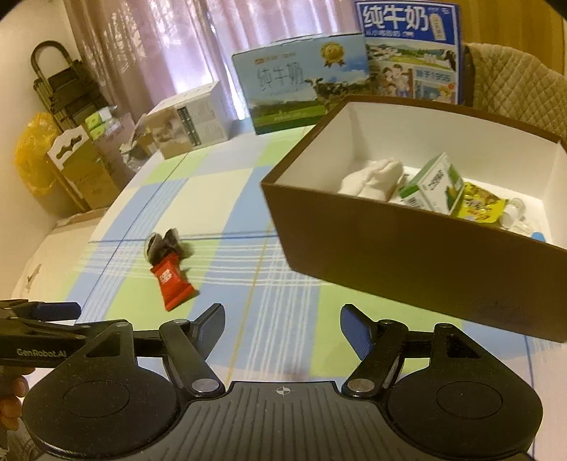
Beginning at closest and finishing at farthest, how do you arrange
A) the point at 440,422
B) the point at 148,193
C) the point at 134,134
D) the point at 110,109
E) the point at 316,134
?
the point at 440,422 < the point at 316,134 < the point at 148,193 < the point at 134,134 < the point at 110,109

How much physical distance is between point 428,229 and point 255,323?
18.8 cm

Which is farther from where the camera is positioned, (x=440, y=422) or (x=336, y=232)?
(x=336, y=232)

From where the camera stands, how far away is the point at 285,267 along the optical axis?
0.310 m

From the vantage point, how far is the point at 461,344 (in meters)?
0.070

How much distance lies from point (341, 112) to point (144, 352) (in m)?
0.363

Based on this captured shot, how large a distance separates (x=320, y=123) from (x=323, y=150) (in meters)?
0.034

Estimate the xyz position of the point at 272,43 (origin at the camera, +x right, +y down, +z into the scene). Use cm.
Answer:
(-2.4, -42.9, 44.4)

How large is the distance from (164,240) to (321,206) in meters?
0.238

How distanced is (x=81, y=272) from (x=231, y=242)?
32.3cm

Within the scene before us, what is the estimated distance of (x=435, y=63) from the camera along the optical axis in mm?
375

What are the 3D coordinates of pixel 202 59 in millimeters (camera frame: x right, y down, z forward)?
(-471, -1089, 1219)

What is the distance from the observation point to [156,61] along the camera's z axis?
1223mm

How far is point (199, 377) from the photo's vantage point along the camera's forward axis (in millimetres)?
60

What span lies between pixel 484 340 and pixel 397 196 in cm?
19.7

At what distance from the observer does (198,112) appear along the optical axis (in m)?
0.534

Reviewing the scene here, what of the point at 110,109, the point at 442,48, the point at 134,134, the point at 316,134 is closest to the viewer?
the point at 316,134

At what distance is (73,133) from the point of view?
1101 mm

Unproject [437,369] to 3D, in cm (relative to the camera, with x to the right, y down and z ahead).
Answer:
(4.2, 3.4, 5.8)

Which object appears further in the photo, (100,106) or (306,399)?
(100,106)

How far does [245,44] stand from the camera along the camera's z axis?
1155 millimetres

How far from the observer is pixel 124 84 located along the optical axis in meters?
1.338

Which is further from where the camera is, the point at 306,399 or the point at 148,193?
the point at 148,193
